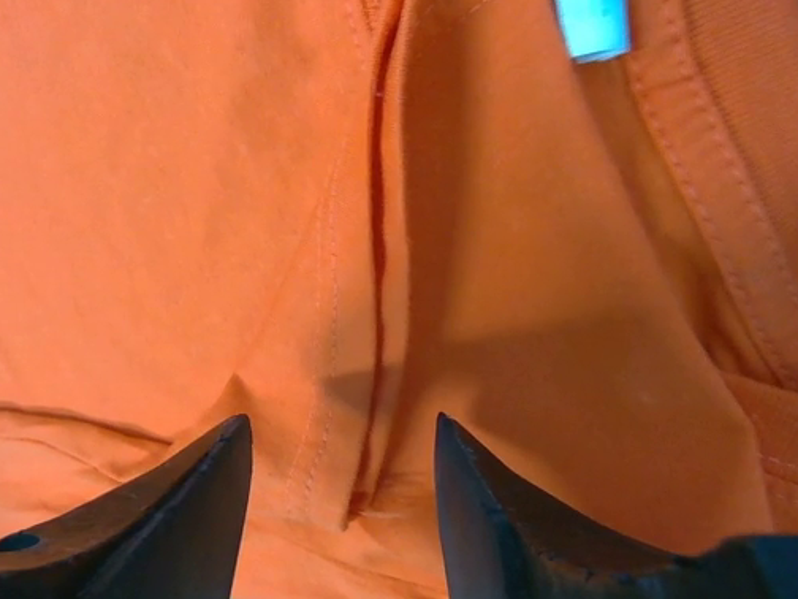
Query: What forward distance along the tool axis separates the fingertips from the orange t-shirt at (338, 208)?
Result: Around 0.041 meters to go.
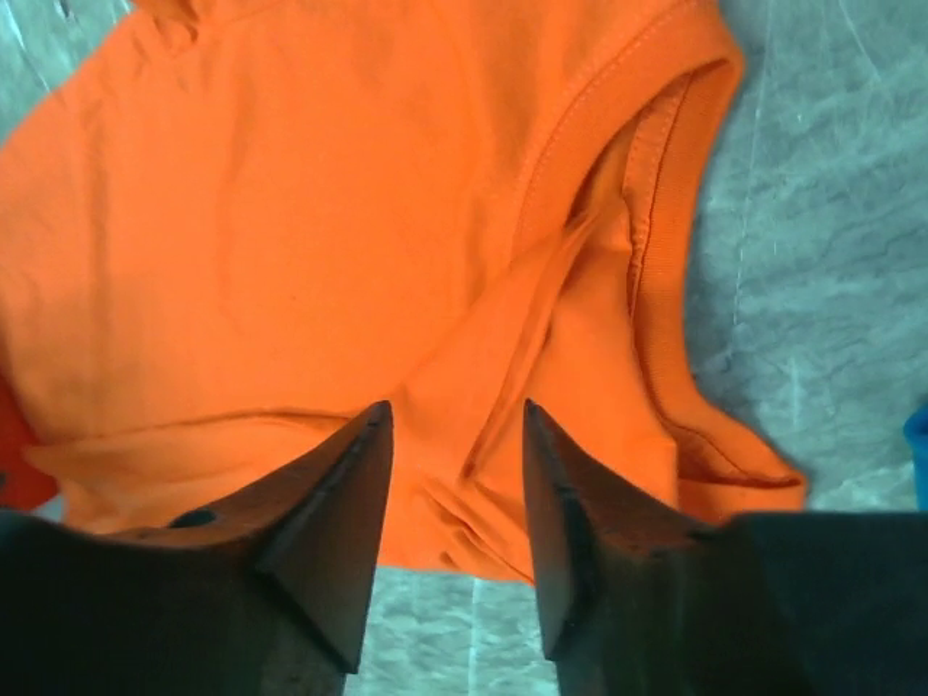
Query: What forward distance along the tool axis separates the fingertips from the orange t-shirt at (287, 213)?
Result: Around 0.156 meters to go.
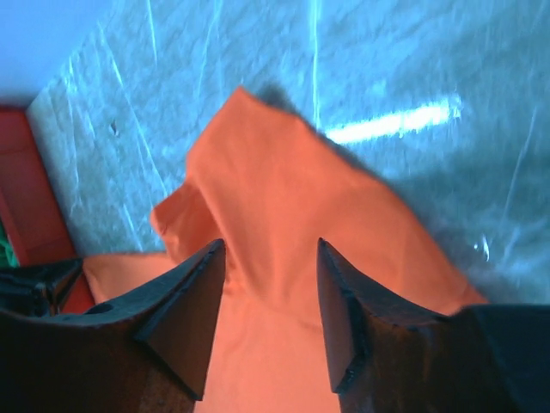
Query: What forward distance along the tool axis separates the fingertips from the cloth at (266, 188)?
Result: Around 0.067 meters to go.
